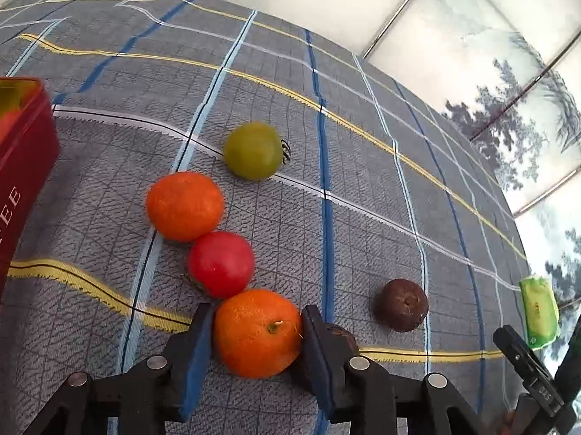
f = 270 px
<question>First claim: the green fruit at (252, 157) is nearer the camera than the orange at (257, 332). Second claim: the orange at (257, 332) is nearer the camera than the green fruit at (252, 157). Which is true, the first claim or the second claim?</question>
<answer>the second claim</answer>
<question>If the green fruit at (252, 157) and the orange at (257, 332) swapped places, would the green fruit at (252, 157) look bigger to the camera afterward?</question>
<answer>yes</answer>
